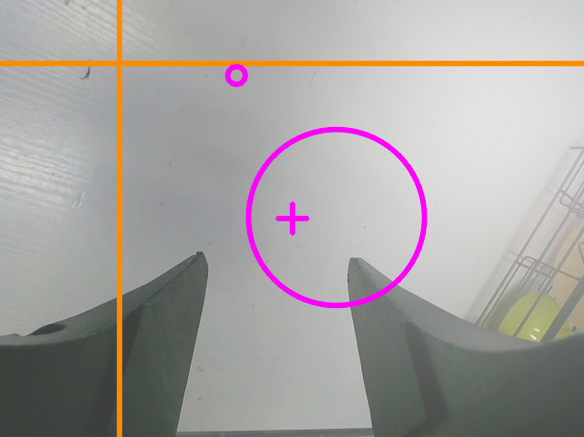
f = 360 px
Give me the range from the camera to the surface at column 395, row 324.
3.3 inches.

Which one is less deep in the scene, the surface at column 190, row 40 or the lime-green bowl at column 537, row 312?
The surface at column 190, row 40.

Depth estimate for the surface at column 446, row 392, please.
2.3 inches.

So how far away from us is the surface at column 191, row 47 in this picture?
9.9 inches.

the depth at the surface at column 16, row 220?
9.7 inches.

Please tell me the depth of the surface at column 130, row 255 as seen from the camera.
11.4 inches.

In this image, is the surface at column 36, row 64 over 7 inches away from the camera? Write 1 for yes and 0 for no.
1

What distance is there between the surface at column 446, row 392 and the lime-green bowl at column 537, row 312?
21.7 inches.

